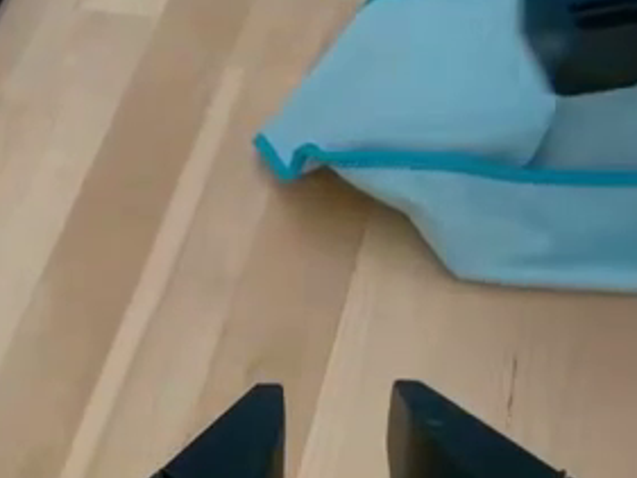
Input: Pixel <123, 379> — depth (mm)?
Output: roughly 309 millimeters
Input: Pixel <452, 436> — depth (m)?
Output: roughly 0.084 meters
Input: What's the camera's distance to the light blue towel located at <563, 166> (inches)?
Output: roughly 13.0 inches
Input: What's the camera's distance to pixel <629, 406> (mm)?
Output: roughly 289 millimeters
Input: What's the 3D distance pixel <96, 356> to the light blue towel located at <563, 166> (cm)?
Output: roughly 22.2 centimeters
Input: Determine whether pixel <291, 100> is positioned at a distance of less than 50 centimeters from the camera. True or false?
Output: true
